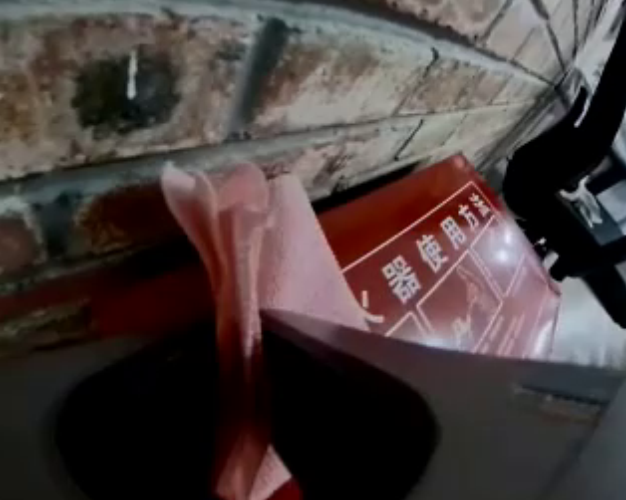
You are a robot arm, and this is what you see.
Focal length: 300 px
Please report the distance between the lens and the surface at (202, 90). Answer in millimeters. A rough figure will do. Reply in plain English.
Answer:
The depth is 73 millimetres.
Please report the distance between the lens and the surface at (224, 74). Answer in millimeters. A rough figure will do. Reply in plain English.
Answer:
The depth is 73 millimetres.
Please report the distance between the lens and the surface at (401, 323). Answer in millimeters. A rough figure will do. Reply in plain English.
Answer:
The depth is 166 millimetres.
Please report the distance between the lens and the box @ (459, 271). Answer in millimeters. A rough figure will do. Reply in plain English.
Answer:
The depth is 212 millimetres.
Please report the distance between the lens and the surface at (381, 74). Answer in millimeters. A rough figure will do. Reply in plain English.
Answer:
The depth is 127 millimetres.
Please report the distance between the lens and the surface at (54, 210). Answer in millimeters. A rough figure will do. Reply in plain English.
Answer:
The depth is 75 millimetres.
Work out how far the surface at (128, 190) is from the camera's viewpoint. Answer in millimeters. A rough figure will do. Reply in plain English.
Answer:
That's 91 millimetres.
